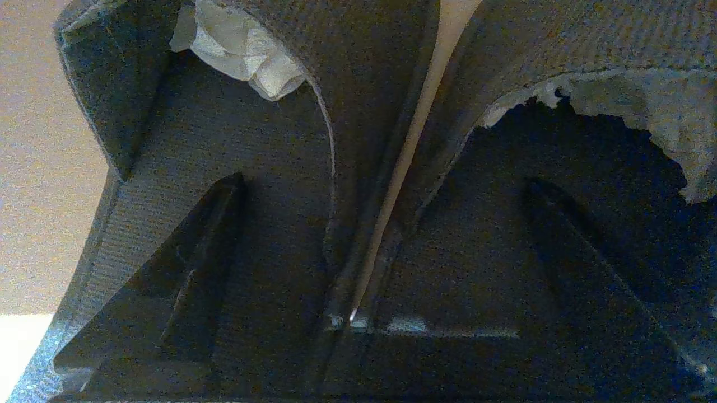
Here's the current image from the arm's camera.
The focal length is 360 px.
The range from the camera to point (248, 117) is nine centimetres.
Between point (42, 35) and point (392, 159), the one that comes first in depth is point (392, 159).
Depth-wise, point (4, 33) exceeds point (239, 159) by four centimetres.
